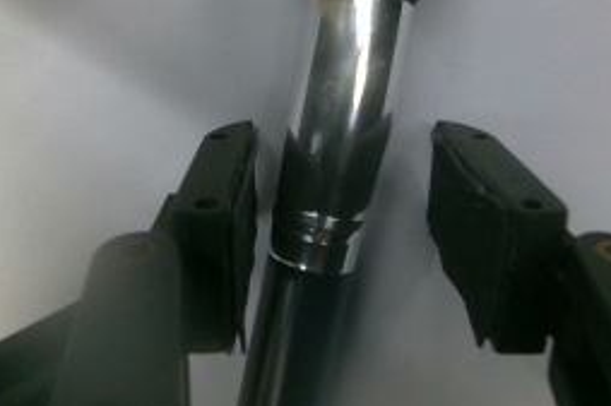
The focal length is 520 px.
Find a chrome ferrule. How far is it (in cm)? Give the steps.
Pixel: (337, 128)
Edge pixels: (291, 122), (386, 139)
Apparent span = sqrt((386 - 291)^2 + (139 - 122)^2) = 97 px
True span: about 1.8 cm
Distance from the camera = focal length * true span / apparent span = 520 * 1.8 / 97 = 9.6 cm
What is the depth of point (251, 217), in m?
0.09
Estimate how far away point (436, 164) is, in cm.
8.9
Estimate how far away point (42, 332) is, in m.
0.06
